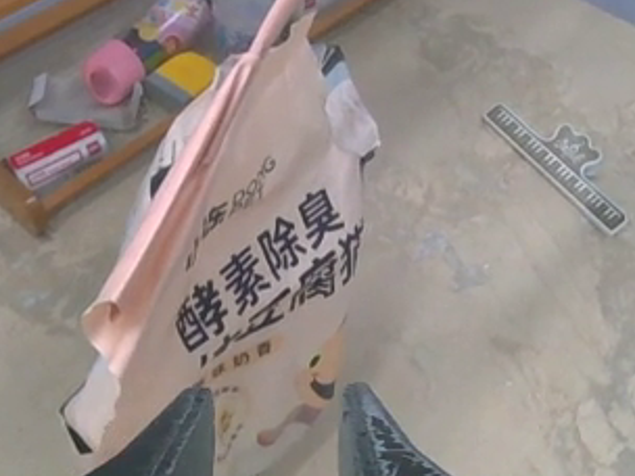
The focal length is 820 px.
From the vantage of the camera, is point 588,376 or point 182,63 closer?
point 588,376

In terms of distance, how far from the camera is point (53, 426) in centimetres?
50.1

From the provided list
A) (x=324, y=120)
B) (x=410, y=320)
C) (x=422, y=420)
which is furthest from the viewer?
(x=410, y=320)

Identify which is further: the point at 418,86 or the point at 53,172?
the point at 418,86

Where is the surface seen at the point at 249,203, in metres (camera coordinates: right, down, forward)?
(-0.028, -0.014, 0.331)

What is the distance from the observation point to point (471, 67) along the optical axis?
0.727m

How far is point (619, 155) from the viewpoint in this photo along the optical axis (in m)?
0.671

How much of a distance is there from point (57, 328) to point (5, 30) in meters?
0.286

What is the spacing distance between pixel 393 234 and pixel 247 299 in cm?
28.0

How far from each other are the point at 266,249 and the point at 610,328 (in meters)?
0.321

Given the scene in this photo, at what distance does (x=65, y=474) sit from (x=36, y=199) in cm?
19.3

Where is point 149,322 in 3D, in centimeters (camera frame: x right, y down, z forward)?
(-5.9, 3.0, 28.2)

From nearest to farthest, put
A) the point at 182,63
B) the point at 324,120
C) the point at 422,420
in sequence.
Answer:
the point at 324,120 → the point at 422,420 → the point at 182,63

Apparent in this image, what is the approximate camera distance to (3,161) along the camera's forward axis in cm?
57.6

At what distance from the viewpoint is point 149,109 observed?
66.5cm

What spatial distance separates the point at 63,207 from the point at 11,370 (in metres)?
0.135

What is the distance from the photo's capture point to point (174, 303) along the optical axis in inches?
11.86

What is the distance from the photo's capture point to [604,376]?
544mm

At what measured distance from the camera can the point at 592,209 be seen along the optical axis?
0.627m

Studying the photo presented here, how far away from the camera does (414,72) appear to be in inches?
28.30

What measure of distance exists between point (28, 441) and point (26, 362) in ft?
0.183

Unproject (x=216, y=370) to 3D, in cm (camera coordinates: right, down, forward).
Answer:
(-4.2, 5.6, 33.9)

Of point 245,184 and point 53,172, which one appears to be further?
point 53,172
